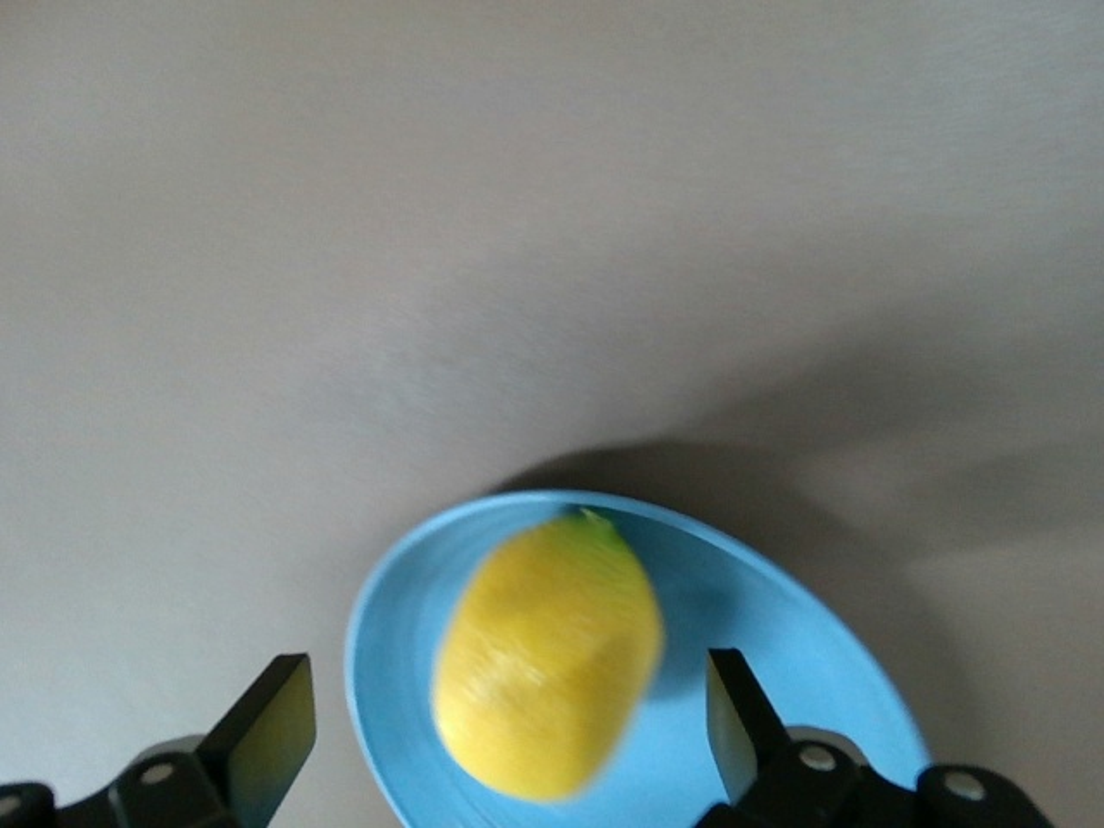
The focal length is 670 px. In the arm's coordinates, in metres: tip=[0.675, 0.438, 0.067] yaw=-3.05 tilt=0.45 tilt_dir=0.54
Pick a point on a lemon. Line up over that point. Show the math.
Lemon: pixel (549, 663)
Spot straight below the gripper: (532, 633)
Offset right in the picture ≈ 0.005 m
Offset up in the picture ≈ -0.007 m
Picture right, in the arm's axes = (cos(yaw), sin(yaw)) = (cos(-3.05), sin(-3.05)) = (-0.996, -0.091)
Picture up, in the arm's axes = (-sin(yaw), cos(yaw)) = (0.091, -0.996)
Move = offset right × picture right + offset up × picture up = 0.005 × (-0.996, -0.091) + (-0.007) × (0.091, -0.996) = (-0.006, 0.007) m
New position = tip + move = (0.675, 0.438) + (-0.006, 0.007) = (0.669, 0.445) m
Length of the move = √((-0.006)² + 0.007²) = 0.009 m
Lined up to begin with (within 0.02 m)? 0.009 < 0.02, so yes
